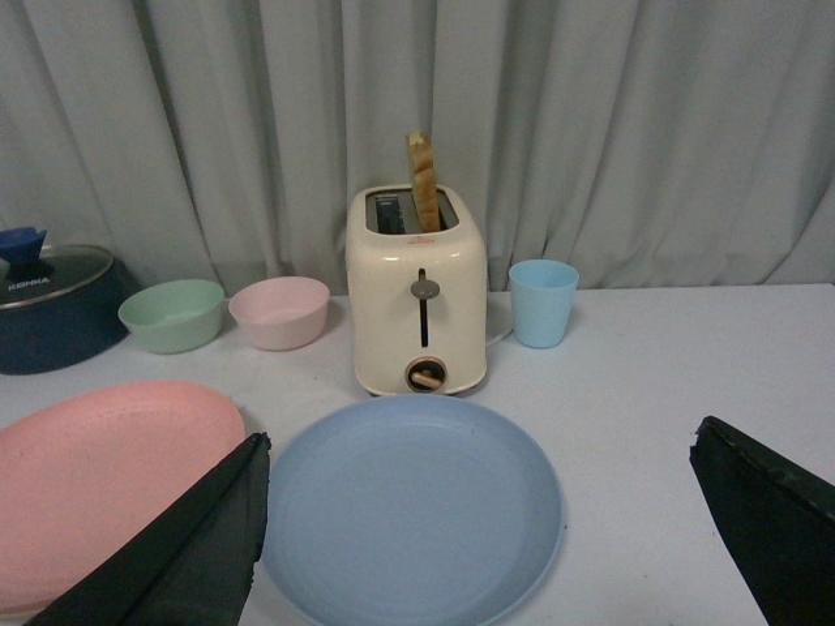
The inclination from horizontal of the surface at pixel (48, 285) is 4 degrees.
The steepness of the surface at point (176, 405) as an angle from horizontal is 32 degrees.
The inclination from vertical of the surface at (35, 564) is 85 degrees.
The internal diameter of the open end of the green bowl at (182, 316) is 105 millimeters.
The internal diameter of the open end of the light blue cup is 70 millimeters.
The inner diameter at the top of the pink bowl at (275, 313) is 107 millimeters.
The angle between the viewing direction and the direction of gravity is 60 degrees.
